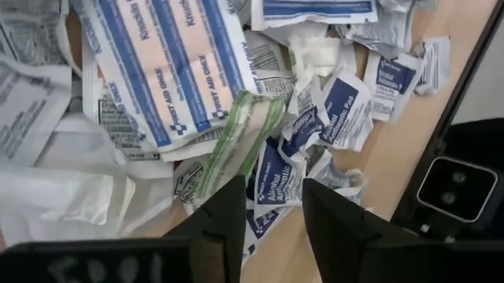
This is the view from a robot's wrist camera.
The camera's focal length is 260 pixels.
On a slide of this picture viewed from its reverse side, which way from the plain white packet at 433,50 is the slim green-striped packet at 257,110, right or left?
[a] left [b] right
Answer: [b]
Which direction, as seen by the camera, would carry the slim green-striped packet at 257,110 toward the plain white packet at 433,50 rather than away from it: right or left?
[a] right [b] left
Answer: [a]
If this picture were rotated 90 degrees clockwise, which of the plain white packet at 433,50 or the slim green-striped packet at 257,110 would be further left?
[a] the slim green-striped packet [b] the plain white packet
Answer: [a]
